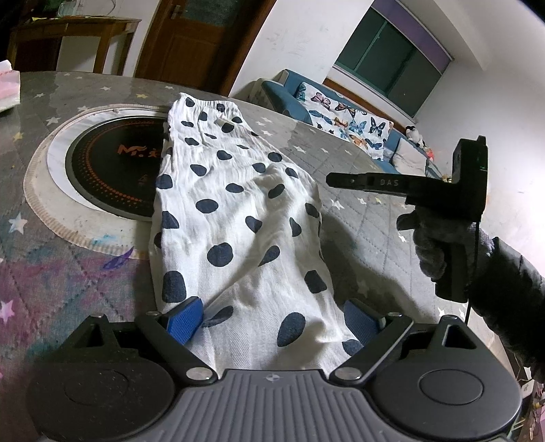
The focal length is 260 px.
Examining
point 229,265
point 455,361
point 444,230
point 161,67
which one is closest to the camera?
point 455,361

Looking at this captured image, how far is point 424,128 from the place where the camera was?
319.2 centimetres

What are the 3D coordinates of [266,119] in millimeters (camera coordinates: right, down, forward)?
(-14, -235, 556)

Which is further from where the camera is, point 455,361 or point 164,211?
point 164,211

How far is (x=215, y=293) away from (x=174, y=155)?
173mm

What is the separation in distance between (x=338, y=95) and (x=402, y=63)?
65.51 inches

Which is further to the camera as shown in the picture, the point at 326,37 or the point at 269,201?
the point at 326,37

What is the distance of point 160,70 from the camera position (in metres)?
1.884

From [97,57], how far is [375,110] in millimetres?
3000

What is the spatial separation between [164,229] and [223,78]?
90.49 inches

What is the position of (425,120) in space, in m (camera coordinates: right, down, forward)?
(2.334, -1.601, 3.181)

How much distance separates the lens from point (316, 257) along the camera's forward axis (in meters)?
0.228

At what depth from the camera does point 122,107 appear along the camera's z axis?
1.098 feet

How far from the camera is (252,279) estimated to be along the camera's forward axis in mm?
166

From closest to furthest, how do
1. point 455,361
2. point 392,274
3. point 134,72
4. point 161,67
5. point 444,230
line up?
point 455,361, point 444,230, point 392,274, point 134,72, point 161,67

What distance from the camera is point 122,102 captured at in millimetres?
347

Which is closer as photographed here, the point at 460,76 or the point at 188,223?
the point at 188,223

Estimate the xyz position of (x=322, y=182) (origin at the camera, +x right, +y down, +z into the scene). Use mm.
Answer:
(82, -64, 415)

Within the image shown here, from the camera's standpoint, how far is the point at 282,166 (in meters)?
0.334

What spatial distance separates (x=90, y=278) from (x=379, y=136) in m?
2.777

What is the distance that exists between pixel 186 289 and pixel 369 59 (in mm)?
3587

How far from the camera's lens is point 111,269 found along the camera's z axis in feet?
0.501

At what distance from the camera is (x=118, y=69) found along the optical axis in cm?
157.6
